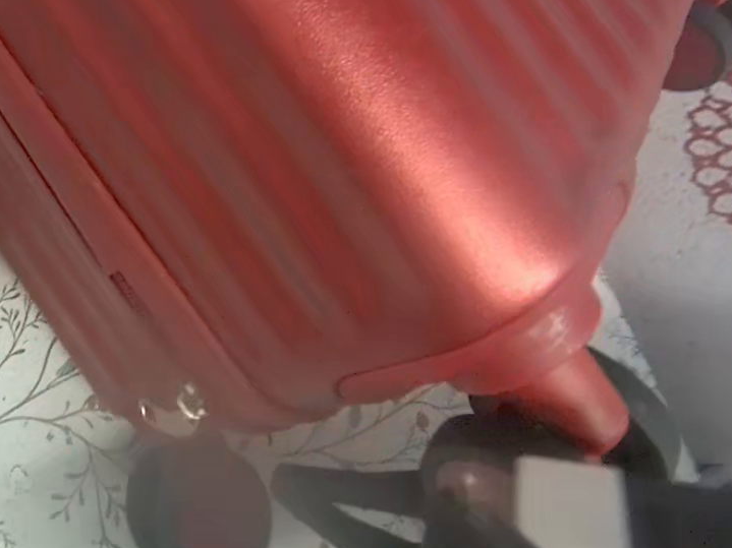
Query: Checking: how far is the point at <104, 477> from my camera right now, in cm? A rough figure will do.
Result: 34 centimeters.
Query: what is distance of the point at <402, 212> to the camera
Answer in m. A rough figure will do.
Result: 0.18 meters.
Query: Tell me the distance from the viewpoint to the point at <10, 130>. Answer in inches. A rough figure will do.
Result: 9 inches.
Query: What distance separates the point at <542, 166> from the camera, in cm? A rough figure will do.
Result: 20 centimeters.
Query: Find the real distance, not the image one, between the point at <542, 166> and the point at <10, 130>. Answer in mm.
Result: 178 millimeters.
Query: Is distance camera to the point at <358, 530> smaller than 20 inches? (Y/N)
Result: Y.
